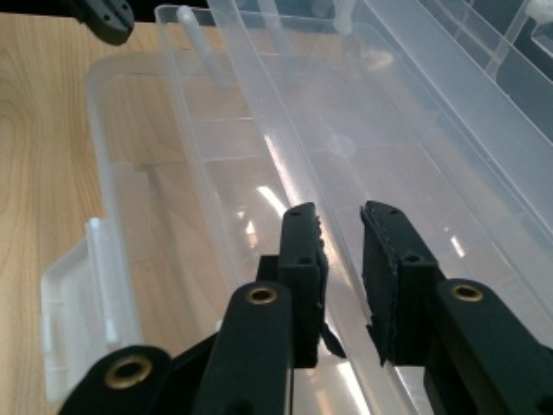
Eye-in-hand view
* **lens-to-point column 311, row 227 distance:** 0.093 m
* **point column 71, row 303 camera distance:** 0.196 m
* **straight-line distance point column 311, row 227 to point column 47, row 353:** 0.157 m
